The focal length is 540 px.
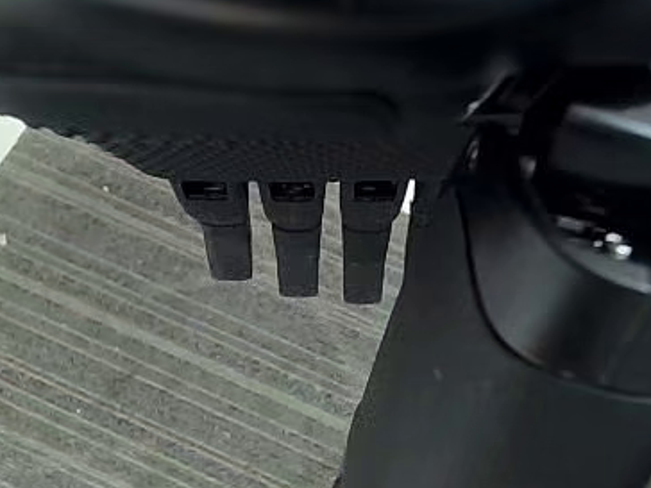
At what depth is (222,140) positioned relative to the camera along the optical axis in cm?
6.9

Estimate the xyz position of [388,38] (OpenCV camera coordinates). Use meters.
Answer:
(0.006, -0.019, 0.051)

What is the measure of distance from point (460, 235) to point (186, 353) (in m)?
0.458

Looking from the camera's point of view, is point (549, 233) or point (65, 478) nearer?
point (549, 233)

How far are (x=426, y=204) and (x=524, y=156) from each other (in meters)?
0.018

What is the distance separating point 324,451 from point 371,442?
408 millimetres

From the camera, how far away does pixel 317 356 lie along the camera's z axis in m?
0.487

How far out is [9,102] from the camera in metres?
0.062

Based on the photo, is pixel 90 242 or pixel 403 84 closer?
pixel 403 84

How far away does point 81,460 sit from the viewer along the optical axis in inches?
17.76

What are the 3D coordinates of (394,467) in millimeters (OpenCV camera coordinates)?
(10, 32, 74)

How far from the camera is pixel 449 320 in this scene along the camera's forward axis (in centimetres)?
6.1

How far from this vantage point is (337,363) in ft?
1.592

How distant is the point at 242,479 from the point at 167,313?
0.162 metres

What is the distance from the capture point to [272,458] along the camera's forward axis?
17.88 inches

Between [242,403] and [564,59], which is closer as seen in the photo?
[564,59]

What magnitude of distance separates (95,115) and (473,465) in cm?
6.1

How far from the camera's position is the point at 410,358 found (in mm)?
68

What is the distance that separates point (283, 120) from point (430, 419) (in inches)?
1.60

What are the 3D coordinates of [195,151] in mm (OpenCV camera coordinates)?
(-17, -12, 74)

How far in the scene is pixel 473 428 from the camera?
63 mm
